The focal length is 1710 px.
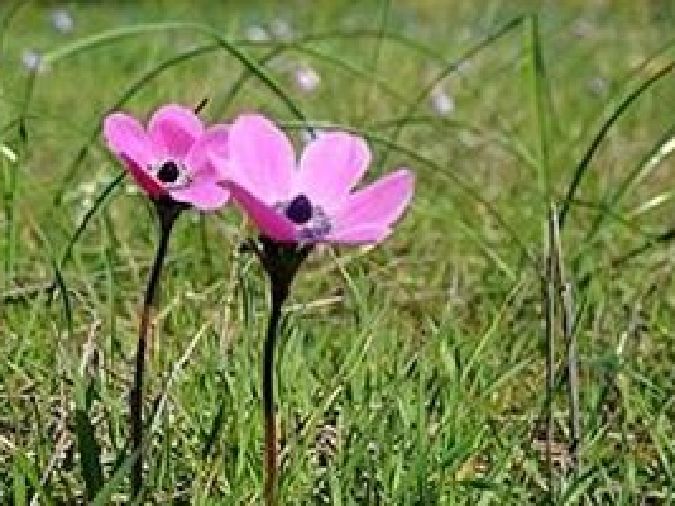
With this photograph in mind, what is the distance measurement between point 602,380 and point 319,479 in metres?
0.35

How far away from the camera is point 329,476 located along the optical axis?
1.14 meters

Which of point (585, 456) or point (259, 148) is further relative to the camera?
point (585, 456)

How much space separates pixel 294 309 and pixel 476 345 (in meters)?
0.16

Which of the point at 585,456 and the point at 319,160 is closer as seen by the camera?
the point at 319,160

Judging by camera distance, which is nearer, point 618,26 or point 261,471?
point 261,471

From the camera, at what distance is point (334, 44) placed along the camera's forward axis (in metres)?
3.80

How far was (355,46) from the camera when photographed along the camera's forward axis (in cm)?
391

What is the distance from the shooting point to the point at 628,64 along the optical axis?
428 cm

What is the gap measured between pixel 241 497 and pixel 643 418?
404 millimetres

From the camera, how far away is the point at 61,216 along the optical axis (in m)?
1.96

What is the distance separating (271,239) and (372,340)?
56cm

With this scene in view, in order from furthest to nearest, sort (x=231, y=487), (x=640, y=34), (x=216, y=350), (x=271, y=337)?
(x=640, y=34), (x=216, y=350), (x=231, y=487), (x=271, y=337)

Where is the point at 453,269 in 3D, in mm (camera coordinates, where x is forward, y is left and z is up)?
(1897, -128, -18)

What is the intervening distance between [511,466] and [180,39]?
3492 millimetres

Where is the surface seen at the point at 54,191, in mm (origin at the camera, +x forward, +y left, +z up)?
(1935, 323, 70)

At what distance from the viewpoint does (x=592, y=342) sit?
5.29 feet

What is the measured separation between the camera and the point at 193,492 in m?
1.09

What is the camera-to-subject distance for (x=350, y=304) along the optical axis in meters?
1.70

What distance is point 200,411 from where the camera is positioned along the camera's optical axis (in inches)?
49.4

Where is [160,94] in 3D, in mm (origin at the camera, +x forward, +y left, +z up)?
(3186, 332, 296)

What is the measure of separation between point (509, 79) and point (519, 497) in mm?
2588

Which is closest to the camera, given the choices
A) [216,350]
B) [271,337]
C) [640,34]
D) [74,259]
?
[271,337]
